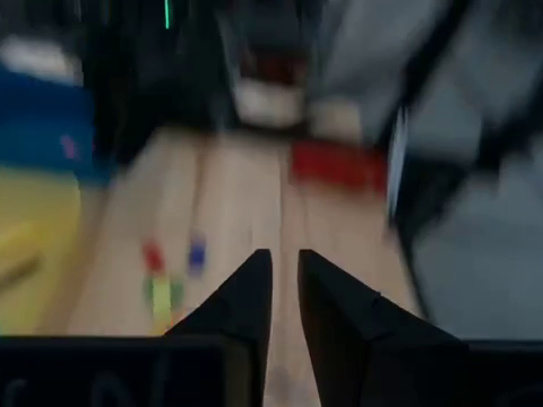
Depth-wise, of pixel <389, 126> and pixel <234, 218>, the nearer is pixel <234, 218>.
In camera coordinates, pixel <522, 178> has a depth of 248.1 centimetres.
When pixel <384, 213> and pixel <327, 387> are compared by camera distance, the farther is pixel <384, 213>.
The depth of pixel <420, 66> is 61.4 centimetres.
Going straight from pixel <234, 218> to pixel <327, 387> covers 48.1 centimetres.
A string stretched from pixel <420, 66> to pixel <49, 95> would measure 63.5 centimetres.
The depth of pixel <49, 95> is 62.1 centimetres.
